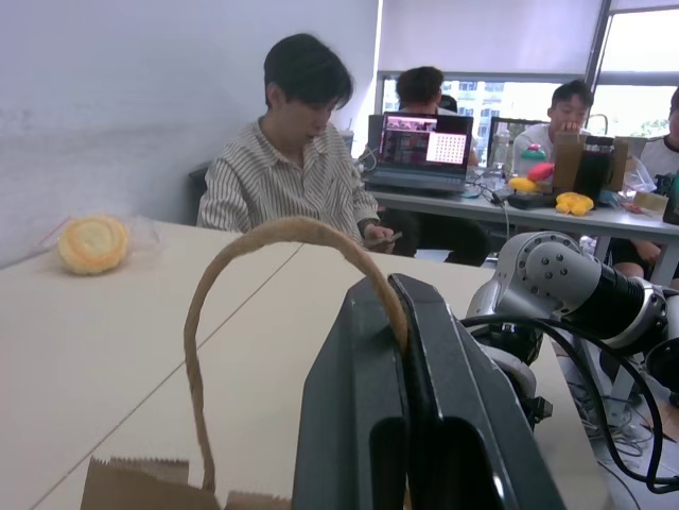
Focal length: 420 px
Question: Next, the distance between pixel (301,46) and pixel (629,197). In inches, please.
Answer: 39.3

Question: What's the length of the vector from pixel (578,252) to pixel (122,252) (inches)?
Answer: 27.2

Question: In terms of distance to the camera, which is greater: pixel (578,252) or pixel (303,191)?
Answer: pixel (303,191)

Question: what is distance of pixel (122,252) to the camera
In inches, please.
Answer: 28.7

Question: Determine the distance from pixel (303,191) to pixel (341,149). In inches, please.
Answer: 6.4

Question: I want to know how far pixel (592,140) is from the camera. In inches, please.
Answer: 44.4

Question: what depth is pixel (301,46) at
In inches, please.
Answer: 37.2

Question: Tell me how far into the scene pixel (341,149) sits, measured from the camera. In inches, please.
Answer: 43.6

